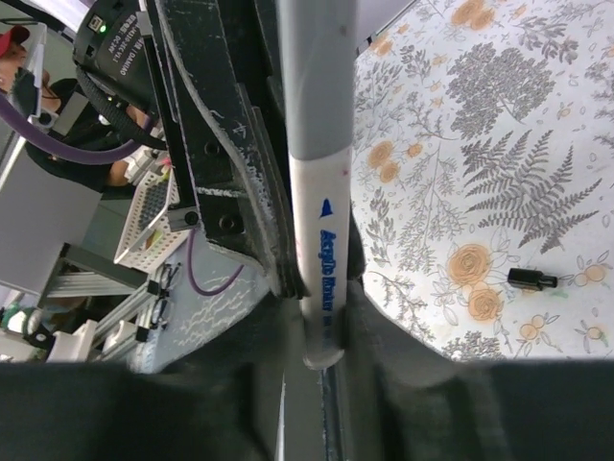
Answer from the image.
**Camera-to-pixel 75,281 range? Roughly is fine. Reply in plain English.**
In camera coordinates, pixel 75,281 has a depth of 94 in.

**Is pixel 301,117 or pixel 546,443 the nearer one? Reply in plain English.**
Depth-wise, of pixel 301,117 and pixel 546,443, the nearer is pixel 546,443.

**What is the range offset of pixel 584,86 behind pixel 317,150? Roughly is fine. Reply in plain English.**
In this image, pixel 584,86 is behind pixel 317,150 by roughly 11 in.

